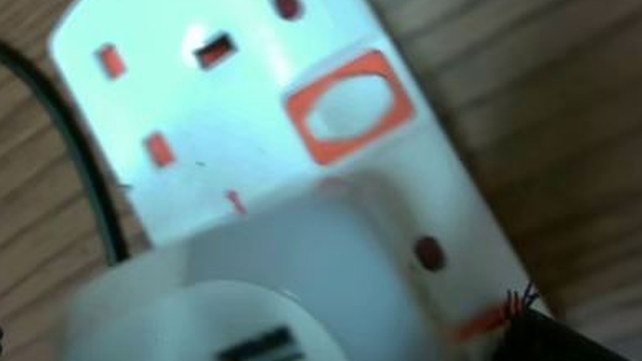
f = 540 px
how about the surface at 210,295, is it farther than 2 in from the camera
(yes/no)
Yes
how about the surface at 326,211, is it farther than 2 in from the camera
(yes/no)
Yes
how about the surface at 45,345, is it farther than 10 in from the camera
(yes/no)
No
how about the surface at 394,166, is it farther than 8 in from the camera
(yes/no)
No
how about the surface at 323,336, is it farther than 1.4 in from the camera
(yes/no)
Yes
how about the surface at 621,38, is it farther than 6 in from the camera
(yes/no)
No
